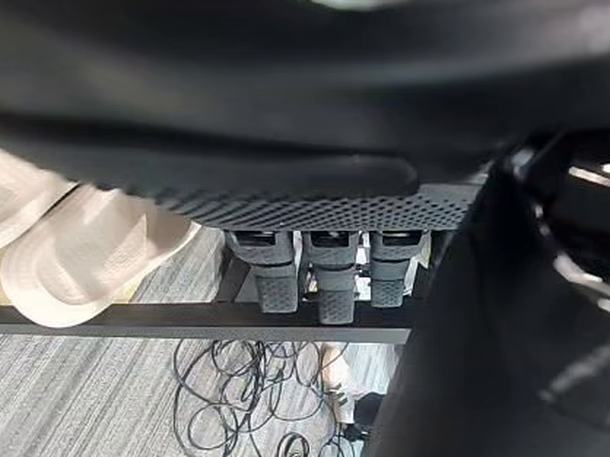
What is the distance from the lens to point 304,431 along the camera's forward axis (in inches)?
42.97

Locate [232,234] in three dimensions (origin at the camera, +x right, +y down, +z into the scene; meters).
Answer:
(-0.019, 0.002, 0.123)

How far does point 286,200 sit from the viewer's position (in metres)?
0.077

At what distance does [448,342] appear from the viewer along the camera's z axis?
5.7 cm

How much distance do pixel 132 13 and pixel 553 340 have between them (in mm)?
54

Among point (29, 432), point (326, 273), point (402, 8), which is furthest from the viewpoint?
point (29, 432)

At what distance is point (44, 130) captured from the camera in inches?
2.30

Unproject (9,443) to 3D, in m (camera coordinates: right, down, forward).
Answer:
(-0.368, 0.272, 0.598)

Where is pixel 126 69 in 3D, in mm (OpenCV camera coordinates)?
(-18, -16, 50)

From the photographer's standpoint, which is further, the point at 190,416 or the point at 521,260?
the point at 190,416

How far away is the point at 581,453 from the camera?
0.147 ft

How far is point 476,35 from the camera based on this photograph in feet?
0.140

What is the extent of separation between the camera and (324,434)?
3.830ft

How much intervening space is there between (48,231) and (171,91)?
37.6cm

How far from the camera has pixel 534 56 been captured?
42 mm

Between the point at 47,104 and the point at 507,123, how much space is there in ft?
0.168

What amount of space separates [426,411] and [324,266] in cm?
9.1

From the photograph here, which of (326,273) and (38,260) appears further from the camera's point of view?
(38,260)

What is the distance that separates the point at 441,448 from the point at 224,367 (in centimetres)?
89.6

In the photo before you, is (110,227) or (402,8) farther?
(110,227)

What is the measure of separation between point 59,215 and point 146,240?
7.5 centimetres

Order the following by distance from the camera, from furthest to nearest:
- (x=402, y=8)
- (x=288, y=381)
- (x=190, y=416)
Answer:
(x=288, y=381), (x=190, y=416), (x=402, y=8)

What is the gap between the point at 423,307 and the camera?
65 mm
